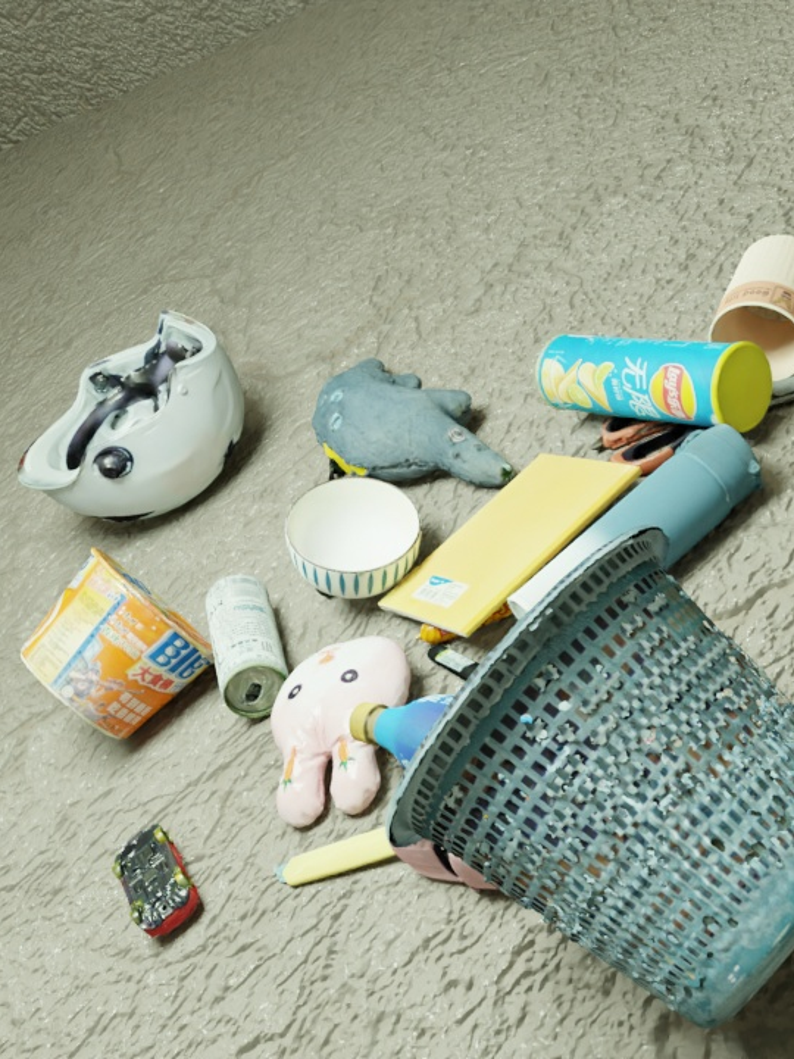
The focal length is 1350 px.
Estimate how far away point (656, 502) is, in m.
0.986
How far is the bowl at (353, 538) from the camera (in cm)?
117.7
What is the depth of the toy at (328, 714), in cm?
104.1
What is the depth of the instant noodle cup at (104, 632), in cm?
119.4
